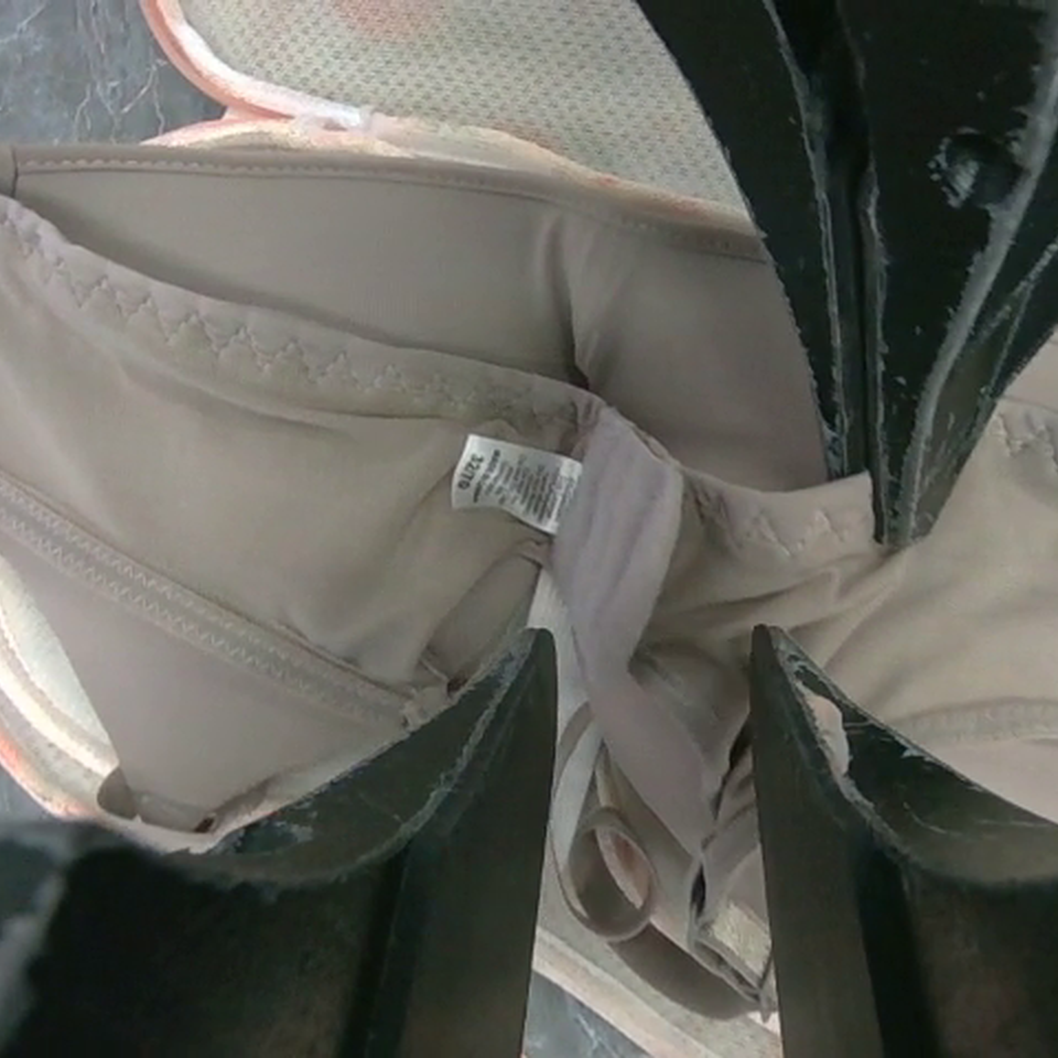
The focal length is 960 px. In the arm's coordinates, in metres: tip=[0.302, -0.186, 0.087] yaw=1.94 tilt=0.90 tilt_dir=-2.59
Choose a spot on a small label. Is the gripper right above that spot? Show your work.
Small label: pixel (514, 479)
Spot straight below the gripper: (660, 645)
Error right in the image ≈ -0.034 m
Error up in the image ≈ 0.029 m
Image right, in the arm's axes = (cos(yaw), sin(yaw)) = (cos(1.94), sin(1.94)) = (-0.361, 0.933)
Image up, in the arm's axes = (-sin(yaw), cos(yaw)) = (-0.933, -0.361)
Move = error right · image right + error up · image up = -0.034 · (-0.361, 0.933) + 0.029 · (-0.933, -0.361) = (-0.015, -0.042) m
Target = tip + move = (0.302, -0.186) + (-0.015, -0.042) = (0.287, -0.228) m
Distance to move = √((-0.015)² + (-0.042)²) = 0.045 m
Lined up (within 0.02 m)? 0.045 ≥ 0.02, so no
